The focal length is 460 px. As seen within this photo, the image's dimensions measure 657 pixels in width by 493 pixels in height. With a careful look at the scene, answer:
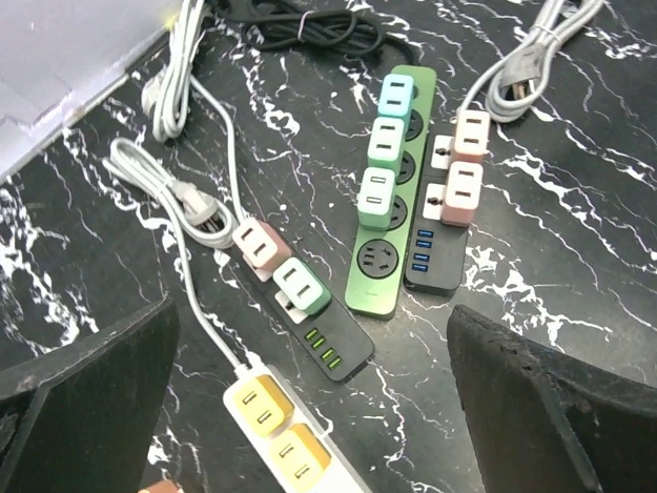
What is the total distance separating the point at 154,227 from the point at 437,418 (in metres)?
0.335

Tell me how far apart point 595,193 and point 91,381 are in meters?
0.456

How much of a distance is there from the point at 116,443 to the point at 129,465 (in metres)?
0.012

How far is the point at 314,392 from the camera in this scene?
409mm

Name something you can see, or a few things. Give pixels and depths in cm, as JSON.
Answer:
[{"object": "short black strip", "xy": [329, 335], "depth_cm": 39.1}, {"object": "white power strip", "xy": [340, 481], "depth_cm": 36.1}]

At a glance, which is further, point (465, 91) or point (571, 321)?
point (465, 91)

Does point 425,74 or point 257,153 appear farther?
point 257,153

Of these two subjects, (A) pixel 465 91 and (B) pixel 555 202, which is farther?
(A) pixel 465 91

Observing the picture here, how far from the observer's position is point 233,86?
0.507 m

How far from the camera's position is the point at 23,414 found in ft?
0.231

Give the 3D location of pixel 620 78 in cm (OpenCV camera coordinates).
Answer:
(29.0, -16.7, 45.6)

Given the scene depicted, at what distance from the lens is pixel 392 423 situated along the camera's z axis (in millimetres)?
395

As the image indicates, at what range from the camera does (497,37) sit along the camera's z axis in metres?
0.485

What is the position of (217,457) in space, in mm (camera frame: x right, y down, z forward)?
(-101, 191, 403)

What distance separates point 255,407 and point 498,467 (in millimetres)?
259

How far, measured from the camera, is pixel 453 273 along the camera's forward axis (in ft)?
1.289

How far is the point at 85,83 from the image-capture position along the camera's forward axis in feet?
1.726

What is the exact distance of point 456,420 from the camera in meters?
0.390
